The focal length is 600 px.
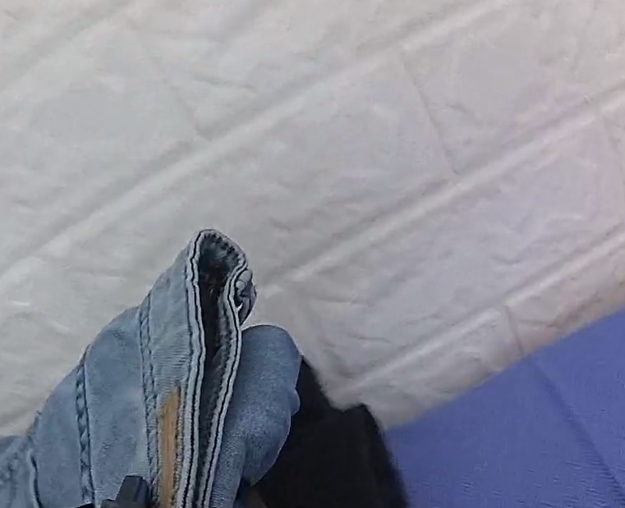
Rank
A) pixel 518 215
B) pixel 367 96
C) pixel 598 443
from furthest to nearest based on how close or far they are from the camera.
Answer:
pixel 518 215 → pixel 367 96 → pixel 598 443

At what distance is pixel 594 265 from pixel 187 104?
224 millimetres

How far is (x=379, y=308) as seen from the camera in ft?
1.005

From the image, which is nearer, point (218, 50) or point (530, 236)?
point (218, 50)

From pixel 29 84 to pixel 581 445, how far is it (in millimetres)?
279

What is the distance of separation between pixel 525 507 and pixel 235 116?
0.201m

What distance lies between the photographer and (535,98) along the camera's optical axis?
0.274 metres

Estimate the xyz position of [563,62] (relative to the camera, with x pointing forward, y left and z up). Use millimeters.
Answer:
(269, -123, 93)

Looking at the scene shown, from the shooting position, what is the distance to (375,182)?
0.923 ft

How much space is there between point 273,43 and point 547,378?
19.5 centimetres

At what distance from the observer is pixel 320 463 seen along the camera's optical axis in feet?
0.729

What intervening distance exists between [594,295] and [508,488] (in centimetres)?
13.7

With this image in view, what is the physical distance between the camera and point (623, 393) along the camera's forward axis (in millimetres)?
242

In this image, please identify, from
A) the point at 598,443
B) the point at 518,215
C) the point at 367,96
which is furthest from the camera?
the point at 518,215

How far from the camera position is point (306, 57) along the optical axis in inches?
10.06

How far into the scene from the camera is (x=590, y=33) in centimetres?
26.4

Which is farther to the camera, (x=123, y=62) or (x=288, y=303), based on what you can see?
(x=288, y=303)

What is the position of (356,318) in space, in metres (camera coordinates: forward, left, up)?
(0.307, -0.022, -0.032)

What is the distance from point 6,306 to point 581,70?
0.307 meters

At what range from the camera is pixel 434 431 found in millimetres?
285

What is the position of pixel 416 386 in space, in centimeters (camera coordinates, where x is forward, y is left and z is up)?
(32.7, -5.8, -7.0)

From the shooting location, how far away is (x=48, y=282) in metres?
0.278

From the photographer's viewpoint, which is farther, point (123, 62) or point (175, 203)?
point (175, 203)
